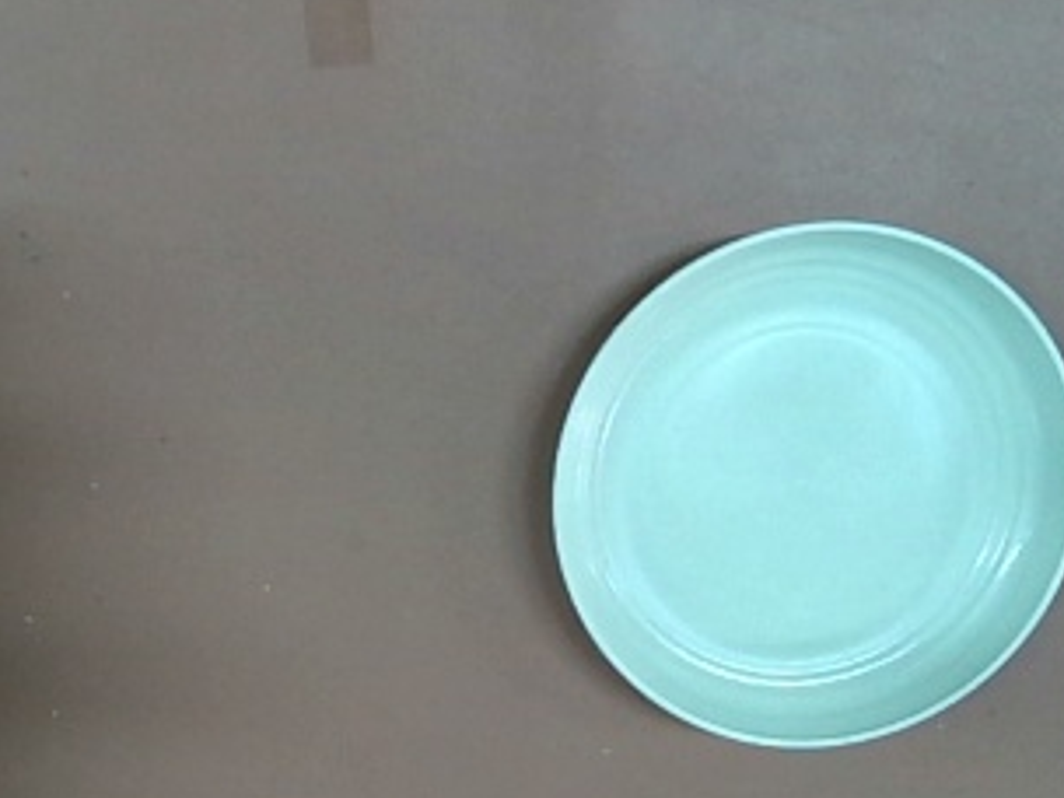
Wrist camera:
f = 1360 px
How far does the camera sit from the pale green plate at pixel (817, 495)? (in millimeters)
approx. 517 mm

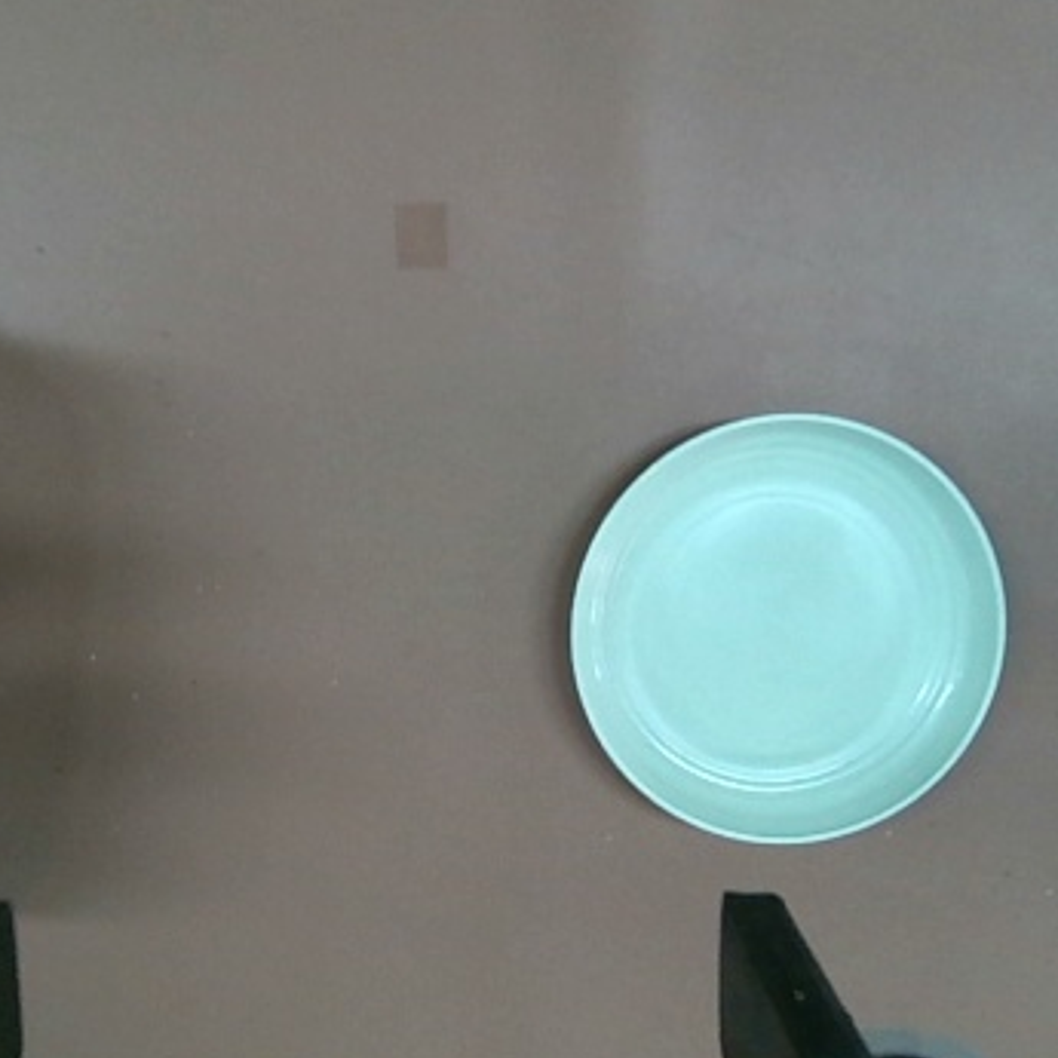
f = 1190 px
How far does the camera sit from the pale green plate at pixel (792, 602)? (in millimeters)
approx. 554 mm

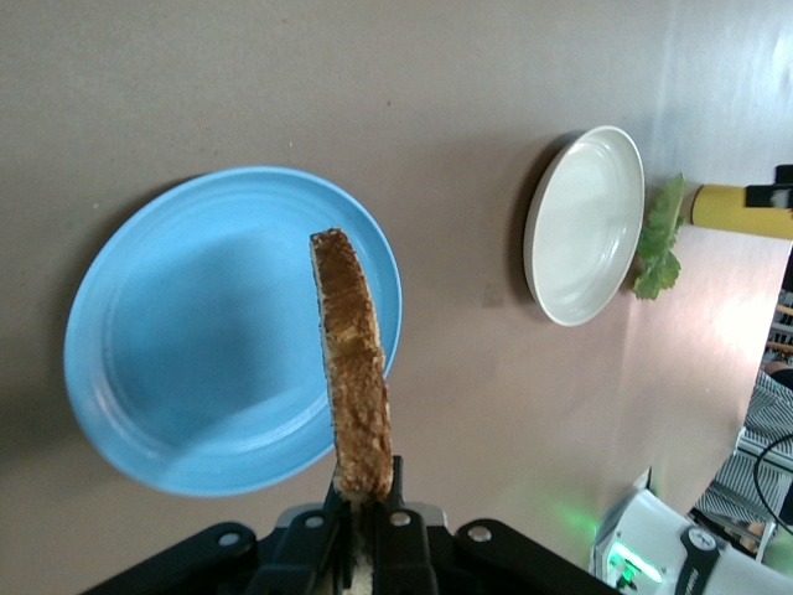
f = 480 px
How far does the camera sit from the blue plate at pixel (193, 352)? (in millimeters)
approx. 274 mm

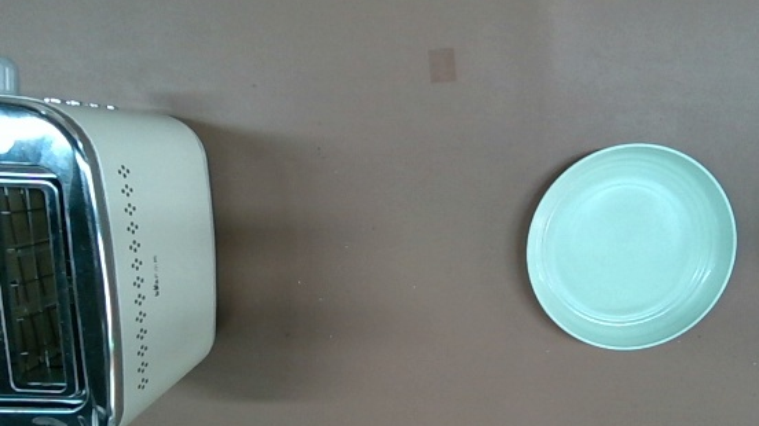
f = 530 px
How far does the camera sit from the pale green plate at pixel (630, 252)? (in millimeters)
approx. 518 mm

